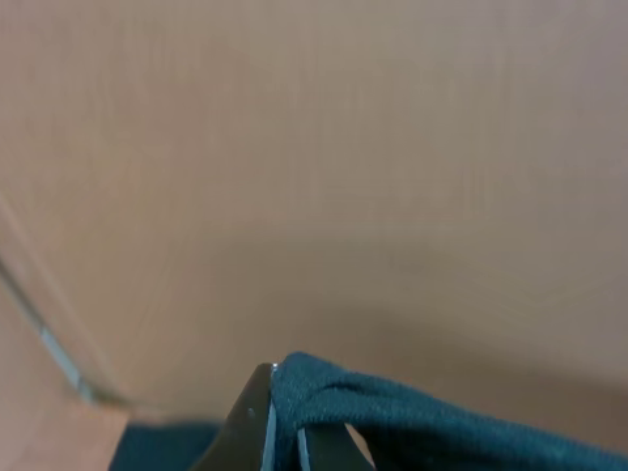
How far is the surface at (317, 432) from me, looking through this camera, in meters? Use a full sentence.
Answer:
The camera sees the surface at (317, 432) at a depth of 0.064 m.
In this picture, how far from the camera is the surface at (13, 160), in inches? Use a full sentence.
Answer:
In this image, the depth of the surface at (13, 160) is roughly 14.7 in.
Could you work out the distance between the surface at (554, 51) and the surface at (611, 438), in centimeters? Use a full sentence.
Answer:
The vector from the surface at (554, 51) to the surface at (611, 438) has a length of 42.6 cm.
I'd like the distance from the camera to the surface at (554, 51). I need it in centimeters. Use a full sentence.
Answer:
The estimated depth of the surface at (554, 51) from the camera is 22.7 cm.
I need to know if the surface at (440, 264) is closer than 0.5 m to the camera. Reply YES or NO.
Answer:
YES
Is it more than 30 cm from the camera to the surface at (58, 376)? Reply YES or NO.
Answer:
YES
